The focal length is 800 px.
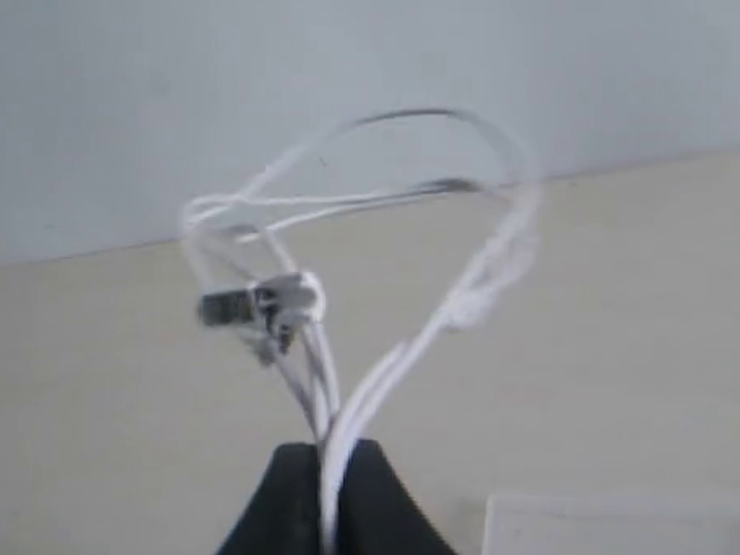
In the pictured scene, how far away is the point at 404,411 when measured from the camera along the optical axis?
40.2cm

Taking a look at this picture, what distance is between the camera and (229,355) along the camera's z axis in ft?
1.583

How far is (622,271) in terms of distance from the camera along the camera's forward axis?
412 millimetres

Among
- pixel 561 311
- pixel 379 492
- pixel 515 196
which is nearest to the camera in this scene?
pixel 379 492

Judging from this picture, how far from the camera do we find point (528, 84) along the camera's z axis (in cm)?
41.7

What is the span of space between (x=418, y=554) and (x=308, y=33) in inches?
14.47

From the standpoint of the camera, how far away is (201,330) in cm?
50.8

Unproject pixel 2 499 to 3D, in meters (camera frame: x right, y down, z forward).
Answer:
(-0.222, 0.134, 0.471)

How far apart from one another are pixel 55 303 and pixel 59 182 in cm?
9.8

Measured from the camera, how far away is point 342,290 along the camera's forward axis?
0.483m

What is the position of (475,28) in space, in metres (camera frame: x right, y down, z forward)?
(0.051, -0.122, 0.396)

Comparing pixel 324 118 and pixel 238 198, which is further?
pixel 238 198

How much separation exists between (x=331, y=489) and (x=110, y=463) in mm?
391

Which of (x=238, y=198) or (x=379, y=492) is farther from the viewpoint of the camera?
(x=238, y=198)

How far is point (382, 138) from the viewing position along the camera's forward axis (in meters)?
0.463

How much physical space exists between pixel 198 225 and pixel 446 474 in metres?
0.286

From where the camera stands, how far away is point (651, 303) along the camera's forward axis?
0.391m

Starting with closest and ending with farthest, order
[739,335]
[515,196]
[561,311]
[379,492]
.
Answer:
[379,492]
[739,335]
[561,311]
[515,196]

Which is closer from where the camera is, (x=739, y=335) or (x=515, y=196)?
(x=739, y=335)

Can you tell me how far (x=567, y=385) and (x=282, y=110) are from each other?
220 mm

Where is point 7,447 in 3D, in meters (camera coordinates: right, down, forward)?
(-0.234, 0.110, 0.503)

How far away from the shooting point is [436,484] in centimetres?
36.7

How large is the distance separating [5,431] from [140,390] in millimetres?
103
